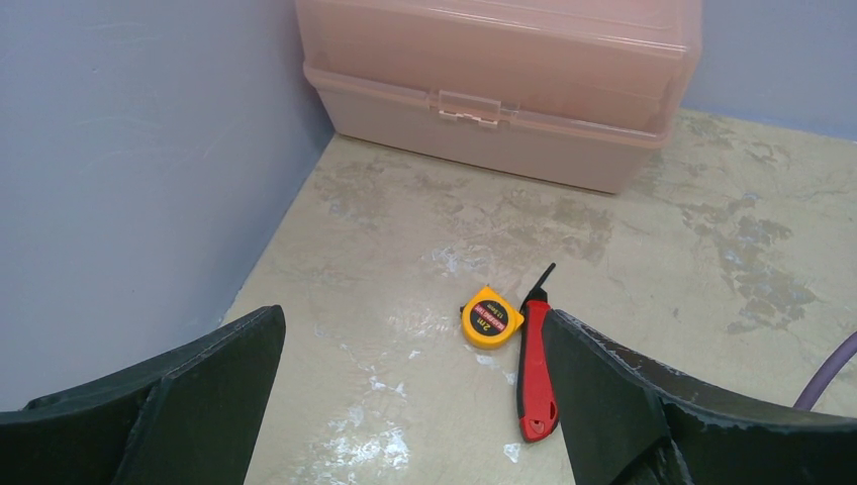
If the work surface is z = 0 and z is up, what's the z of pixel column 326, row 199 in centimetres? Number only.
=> 0.0
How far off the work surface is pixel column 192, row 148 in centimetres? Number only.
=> 14.5
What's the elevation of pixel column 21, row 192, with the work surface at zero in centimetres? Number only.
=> 23.0
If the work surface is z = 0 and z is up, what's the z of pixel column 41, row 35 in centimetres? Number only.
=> 29.1
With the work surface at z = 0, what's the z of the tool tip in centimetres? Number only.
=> 31.7
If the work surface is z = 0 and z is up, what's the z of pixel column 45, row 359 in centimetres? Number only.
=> 13.0
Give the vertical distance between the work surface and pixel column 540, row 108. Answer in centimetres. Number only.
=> 12.6
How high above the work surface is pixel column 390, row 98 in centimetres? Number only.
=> 10.8
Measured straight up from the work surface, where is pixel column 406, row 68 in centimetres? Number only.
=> 14.4
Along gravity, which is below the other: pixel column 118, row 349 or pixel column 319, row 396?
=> pixel column 319, row 396
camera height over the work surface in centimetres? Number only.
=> 45.7
